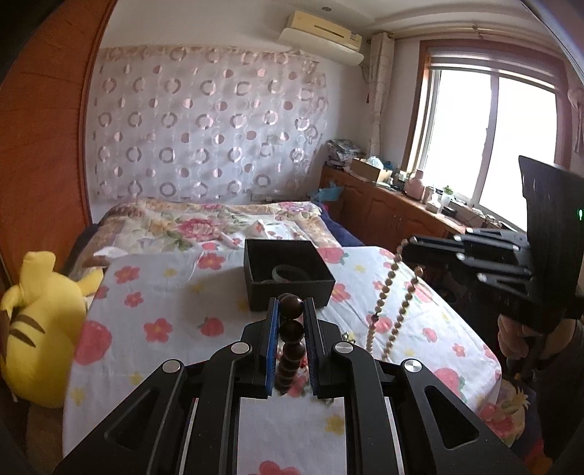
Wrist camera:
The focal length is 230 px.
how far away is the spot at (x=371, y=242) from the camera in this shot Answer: about 1.801m
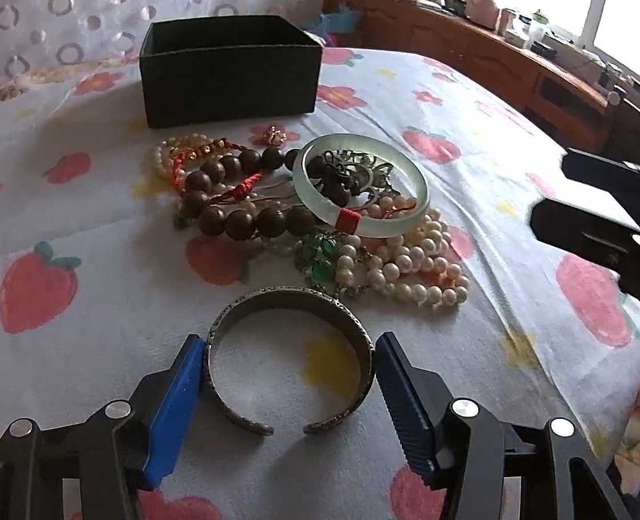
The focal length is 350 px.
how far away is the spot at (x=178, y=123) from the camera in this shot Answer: about 0.222m
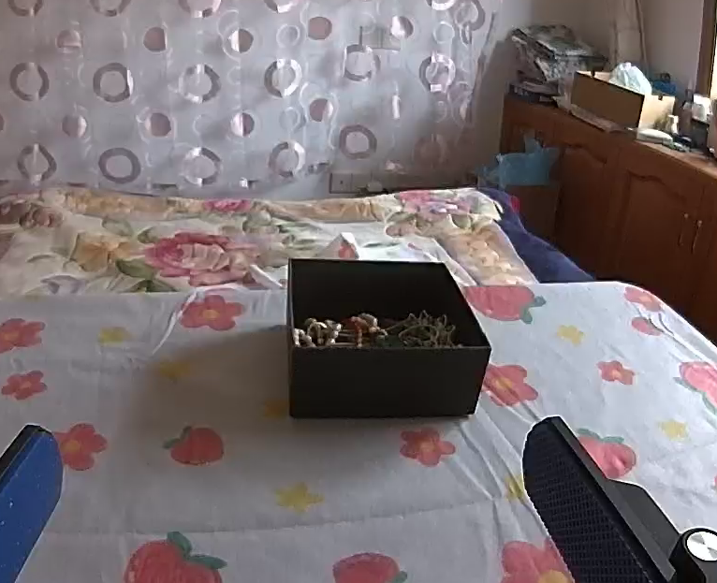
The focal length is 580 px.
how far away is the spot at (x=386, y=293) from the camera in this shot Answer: about 0.465m
